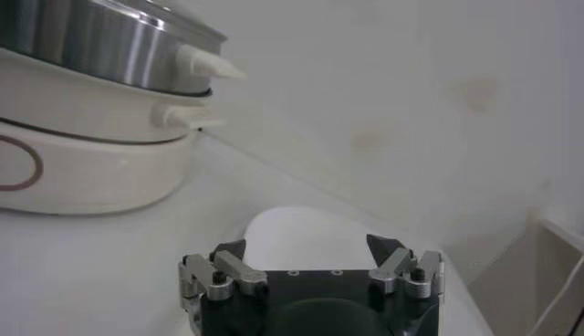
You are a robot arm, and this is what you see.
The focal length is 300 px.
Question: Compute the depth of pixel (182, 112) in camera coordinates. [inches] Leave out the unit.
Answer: 12.0

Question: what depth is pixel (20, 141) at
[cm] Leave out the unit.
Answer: 24.3

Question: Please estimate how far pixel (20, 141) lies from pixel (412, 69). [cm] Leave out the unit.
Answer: 61.5

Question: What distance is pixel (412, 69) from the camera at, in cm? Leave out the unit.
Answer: 60.4

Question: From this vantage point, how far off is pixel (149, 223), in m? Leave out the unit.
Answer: 0.349

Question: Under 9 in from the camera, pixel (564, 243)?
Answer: no

